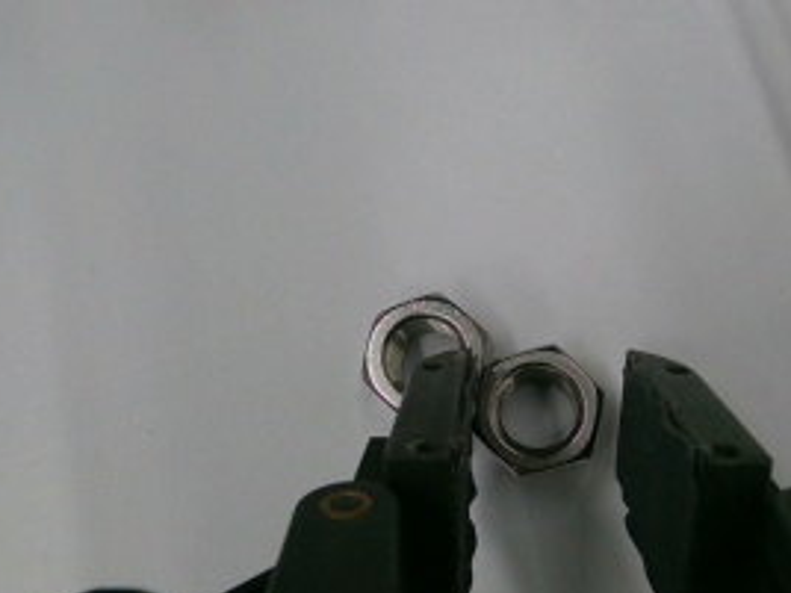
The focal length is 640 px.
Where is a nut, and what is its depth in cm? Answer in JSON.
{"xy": [541, 367], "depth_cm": 9.2}
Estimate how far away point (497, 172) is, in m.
0.130
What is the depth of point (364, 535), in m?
0.062
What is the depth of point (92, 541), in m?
0.125
